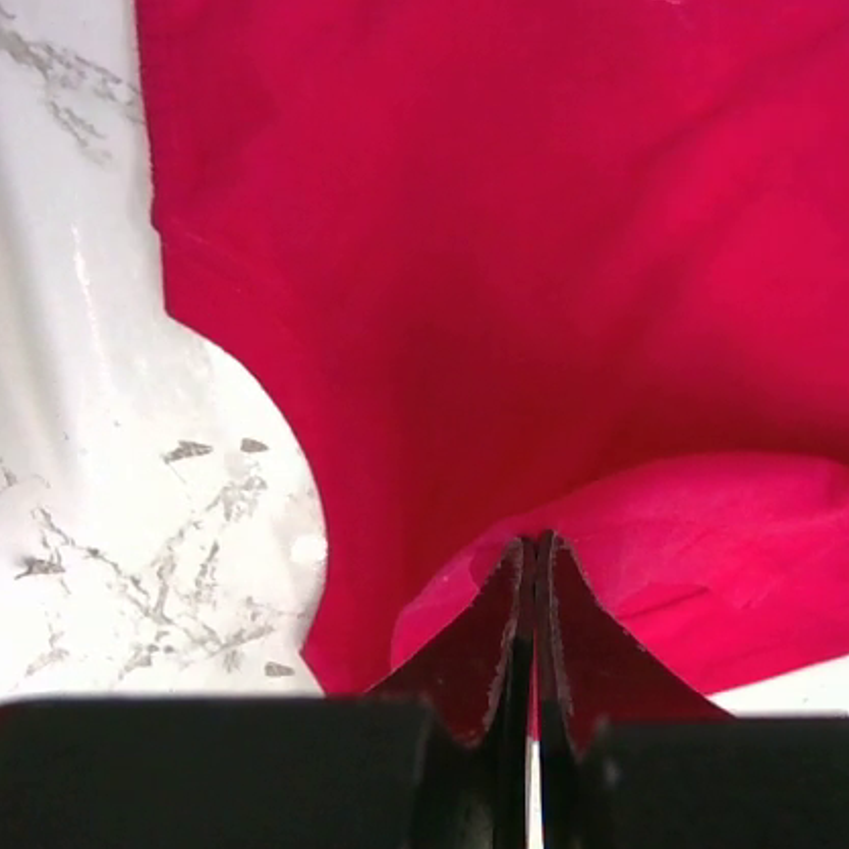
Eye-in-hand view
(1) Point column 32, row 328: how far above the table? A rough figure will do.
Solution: 0 mm
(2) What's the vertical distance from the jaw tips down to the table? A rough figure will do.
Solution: 125 mm
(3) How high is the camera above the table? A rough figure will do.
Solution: 250 mm
